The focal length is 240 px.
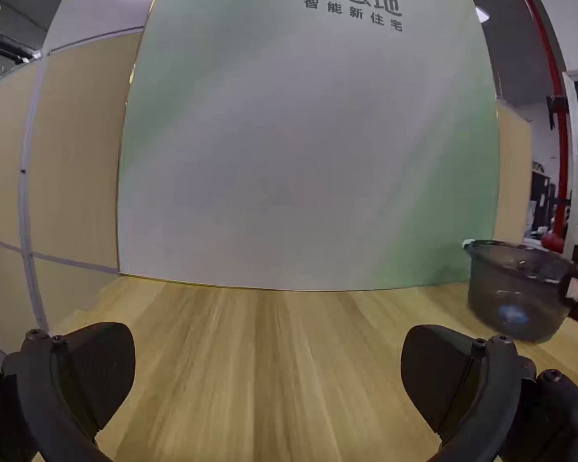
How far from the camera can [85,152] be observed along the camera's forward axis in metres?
0.430

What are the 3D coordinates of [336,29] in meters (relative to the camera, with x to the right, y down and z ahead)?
(0.133, -0.509, 0.456)

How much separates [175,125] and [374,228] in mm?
528

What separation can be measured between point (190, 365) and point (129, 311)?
189mm

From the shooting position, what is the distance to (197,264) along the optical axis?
0.525 metres

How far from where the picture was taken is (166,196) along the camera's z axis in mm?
484

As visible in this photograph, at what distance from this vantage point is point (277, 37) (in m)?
0.444

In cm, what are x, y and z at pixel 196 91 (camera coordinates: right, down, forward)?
(-20.4, -31.2, 44.6)

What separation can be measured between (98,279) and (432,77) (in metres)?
1.050

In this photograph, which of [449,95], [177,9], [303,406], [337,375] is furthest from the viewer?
[449,95]

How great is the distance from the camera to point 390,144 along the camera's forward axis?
0.533m

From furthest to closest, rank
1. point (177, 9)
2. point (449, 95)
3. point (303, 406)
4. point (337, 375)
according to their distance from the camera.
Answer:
point (449, 95) > point (177, 9) > point (337, 375) > point (303, 406)

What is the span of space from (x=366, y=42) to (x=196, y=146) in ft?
1.683

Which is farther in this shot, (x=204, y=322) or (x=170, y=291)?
(x=170, y=291)

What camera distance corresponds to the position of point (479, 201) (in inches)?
23.83

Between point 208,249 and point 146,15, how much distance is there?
2.165 feet

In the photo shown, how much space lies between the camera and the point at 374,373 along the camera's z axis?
30.9 cm

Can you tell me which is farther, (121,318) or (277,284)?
(277,284)

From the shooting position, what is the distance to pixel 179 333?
1.166ft

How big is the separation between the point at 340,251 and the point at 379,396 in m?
0.349

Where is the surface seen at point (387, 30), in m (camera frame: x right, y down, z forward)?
(0.291, -0.545, 0.471)

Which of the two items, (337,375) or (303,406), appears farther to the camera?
(337,375)

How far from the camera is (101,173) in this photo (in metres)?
0.448
